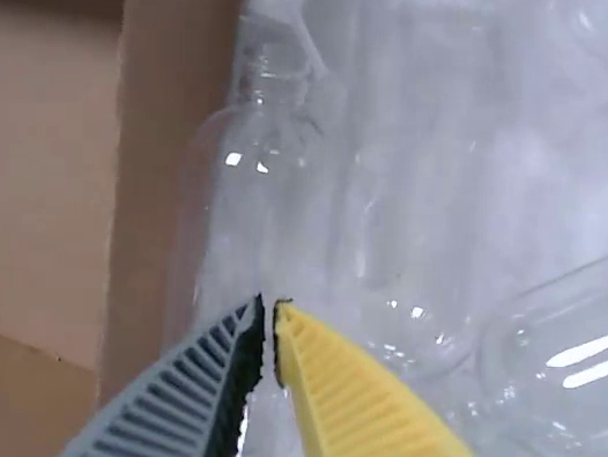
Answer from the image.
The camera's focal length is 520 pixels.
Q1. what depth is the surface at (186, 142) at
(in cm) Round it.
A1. 18 cm

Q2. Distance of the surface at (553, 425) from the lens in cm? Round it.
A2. 16 cm

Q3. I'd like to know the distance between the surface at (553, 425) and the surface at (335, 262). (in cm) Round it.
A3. 9 cm

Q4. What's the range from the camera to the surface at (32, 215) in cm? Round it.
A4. 24 cm

